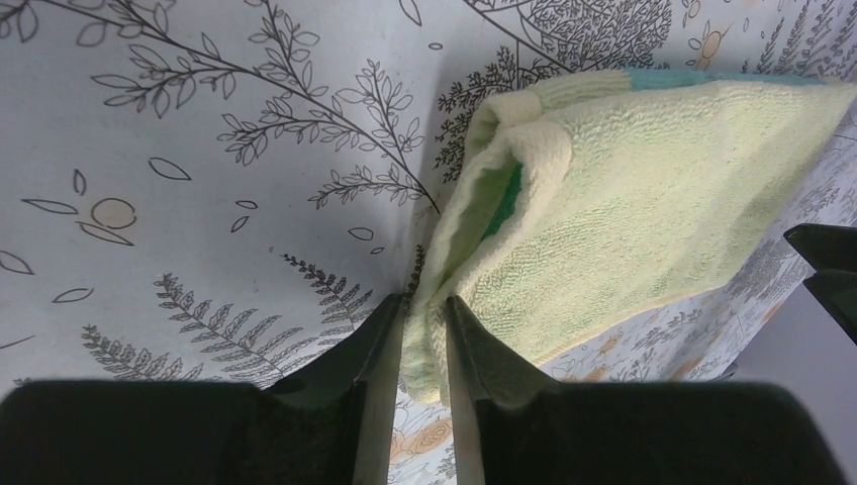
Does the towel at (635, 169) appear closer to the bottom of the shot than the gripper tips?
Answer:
no
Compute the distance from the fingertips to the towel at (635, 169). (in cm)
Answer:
about 8.4cm
